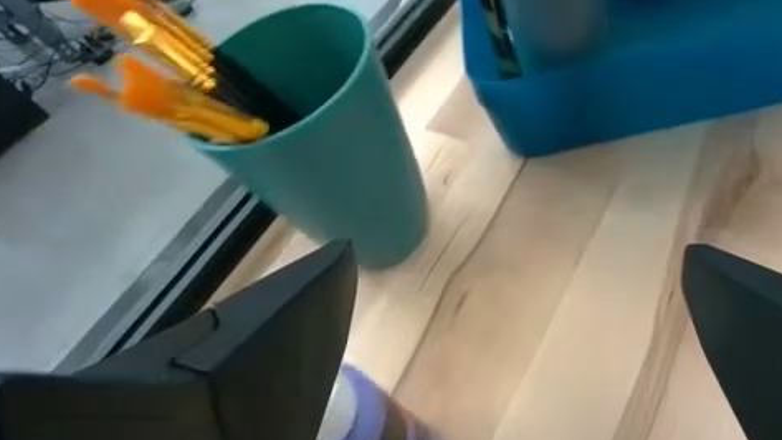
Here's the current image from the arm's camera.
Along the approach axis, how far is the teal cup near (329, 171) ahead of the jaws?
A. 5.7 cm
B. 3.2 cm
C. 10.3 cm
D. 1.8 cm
C
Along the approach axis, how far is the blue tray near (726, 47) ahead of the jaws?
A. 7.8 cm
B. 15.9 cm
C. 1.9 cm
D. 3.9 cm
B
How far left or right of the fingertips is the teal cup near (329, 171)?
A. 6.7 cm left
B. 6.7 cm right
A
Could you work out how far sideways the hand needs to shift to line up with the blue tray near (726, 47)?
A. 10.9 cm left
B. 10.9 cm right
B
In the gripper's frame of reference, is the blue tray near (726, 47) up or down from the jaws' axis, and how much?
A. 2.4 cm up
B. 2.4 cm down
A
